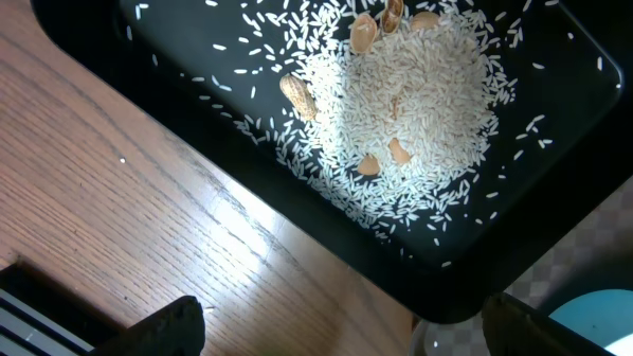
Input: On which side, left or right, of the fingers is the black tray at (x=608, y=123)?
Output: right
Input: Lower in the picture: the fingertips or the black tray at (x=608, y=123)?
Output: the fingertips
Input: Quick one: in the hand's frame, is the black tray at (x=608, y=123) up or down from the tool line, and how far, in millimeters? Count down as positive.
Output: -21
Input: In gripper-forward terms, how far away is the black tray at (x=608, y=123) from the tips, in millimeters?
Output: 123
